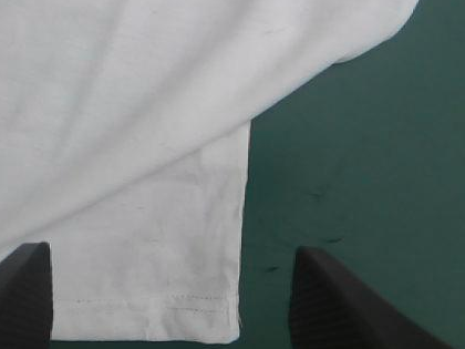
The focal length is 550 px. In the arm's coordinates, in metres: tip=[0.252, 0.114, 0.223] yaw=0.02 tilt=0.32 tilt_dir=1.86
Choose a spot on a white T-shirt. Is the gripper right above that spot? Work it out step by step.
White T-shirt: pixel (40, 71)
Where the gripper would land: (191, 196)
Gap right in the image ≈ -0.073 m
Gap up in the image ≈ 0.056 m
Image right, in the arm's axes = (cos(yaw), sin(yaw)) = (cos(0.02), sin(0.02)) = (1.000, 0.020)
Image up, in the arm's axes = (-sin(yaw), cos(yaw)) = (-0.020, 1.000)
Move = gap right · image right + gap up · image up = -0.073 · (1.000, 0.020) + 0.056 · (-0.020, 1.000) = (-0.074, 0.055) m
Goal = tip + move = (0.252, 0.114) + (-0.074, 0.055) = (0.178, 0.169) m
Distance to move = √((-0.074)² + 0.055²) = 0.092 m
Lined up (within 0.02 m)? 0.092 ≥ 0.02, so no
